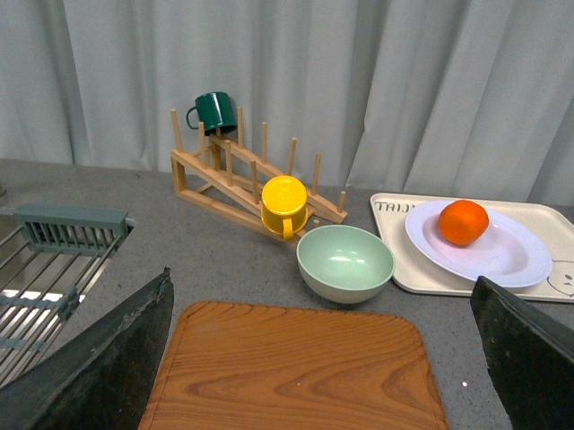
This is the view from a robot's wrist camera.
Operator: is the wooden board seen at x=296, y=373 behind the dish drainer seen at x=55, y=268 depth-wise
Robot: Nope
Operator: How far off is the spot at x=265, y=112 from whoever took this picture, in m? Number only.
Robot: 0.708
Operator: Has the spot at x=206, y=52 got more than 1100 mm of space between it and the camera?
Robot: Nope
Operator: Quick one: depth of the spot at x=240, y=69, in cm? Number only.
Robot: 66.5
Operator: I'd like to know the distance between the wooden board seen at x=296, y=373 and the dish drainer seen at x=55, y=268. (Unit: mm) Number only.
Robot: 488
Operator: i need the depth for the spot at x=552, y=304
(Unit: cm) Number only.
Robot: 52.1
